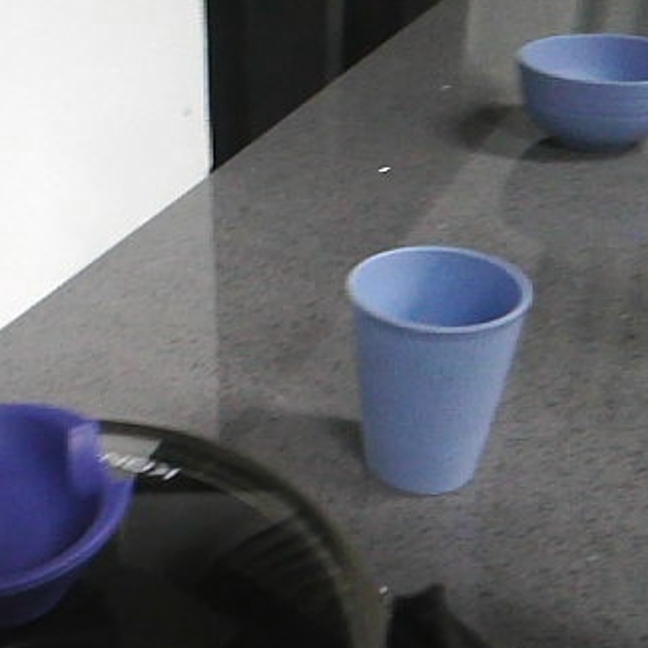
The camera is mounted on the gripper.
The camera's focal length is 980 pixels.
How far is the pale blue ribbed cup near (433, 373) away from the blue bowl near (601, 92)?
~47.1 cm
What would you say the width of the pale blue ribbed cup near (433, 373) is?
~7.0 cm
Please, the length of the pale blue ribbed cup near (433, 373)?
~12.0 cm
